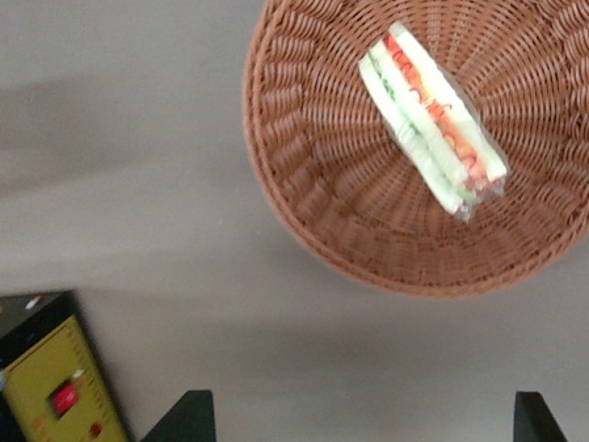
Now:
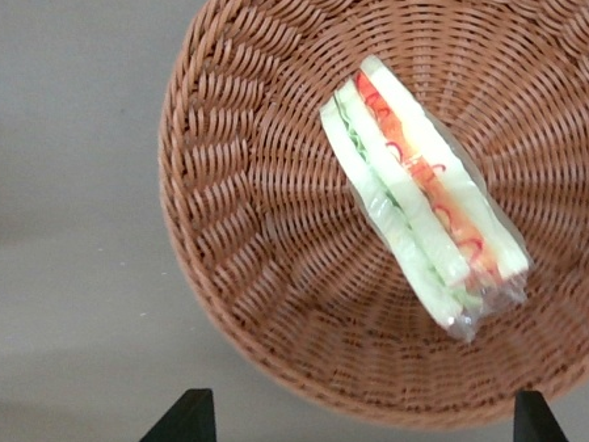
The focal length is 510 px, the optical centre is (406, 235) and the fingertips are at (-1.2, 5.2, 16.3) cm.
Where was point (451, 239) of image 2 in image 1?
[455, 155]
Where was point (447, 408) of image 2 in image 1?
[453, 283]
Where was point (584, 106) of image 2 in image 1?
[556, 57]
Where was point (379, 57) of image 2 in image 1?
[402, 21]
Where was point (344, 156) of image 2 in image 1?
[378, 98]
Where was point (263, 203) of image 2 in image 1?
[313, 134]
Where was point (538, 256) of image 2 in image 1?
[520, 172]
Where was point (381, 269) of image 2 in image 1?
[402, 183]
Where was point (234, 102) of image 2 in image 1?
[293, 57]
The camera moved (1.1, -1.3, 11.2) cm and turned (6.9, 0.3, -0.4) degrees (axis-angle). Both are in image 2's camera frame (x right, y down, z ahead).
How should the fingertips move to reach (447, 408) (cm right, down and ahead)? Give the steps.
In image 1: (453, 283)
Lens distortion: small
Corrected for the turn = (453, 283) rotated by (-6.9, -0.3, 0.4) degrees = (451, 346)
Shift in y = 346 − 408 = -62 px
Pixels from centre = 346 − 235 = 111 px
Depth = (focal length × move down − pixels from centre × move ahead) / shift = (510 × (-1.3) − 111 × 11.2) / (-62) = (-663 − 1243.2) / (-62) = -1906.2 / (-62) = 30.7 cm
Right of the camera = (x − centre x) × depth / focal length = (447 − 406) × 30.7 / 510 = 2.5 cm
Down from the camera = (y − centre y) × depth / focal length = (408 − 235) × 30.7 / 510 = 10.4 cm
Offset = (right, down, depth) − fingertips = (2.5, 10.4, 30.7) − (-1.2, 5.2, 16.3) = (3.7, 5.2, 14.4) cm
Would closing now pinch that exact spot? no
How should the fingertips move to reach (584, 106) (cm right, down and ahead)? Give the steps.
In image 1: (556, 57)
Lens distortion: small
Corrected for the turn = (556, 57) rotated by (-6.9, -0.3, 0.4) degrees = (549, 125)
Shift in x = 549 − 584 = -35 px
Pixels from centre = 549 − 406 = 143 px
Depth = (focal length × move right − pixels from centre × move ahead) / shift = (510 × 1.1 − 143 × 11.2) / (-35) = (561 − 1601.6) / (-35) = -1040.6 / (-35) = 29.7 cm
Right of the camera = (x − centre x) × depth / focal length = (584 − 406) × 29.7 / 510 = 10.4 cm
Down from the camera = (y − centre y) × depth / focal length = (106 − 235) × 29.7 / 510 = -7.5 cm
Offset = (right, down, depth) − fingertips = (10.4, -7.5, 29.7) − (-1.2, 5.2, 16.3) = (11.6, -12.7, 13.4) cm
Would closing now pinch that exact spot? no
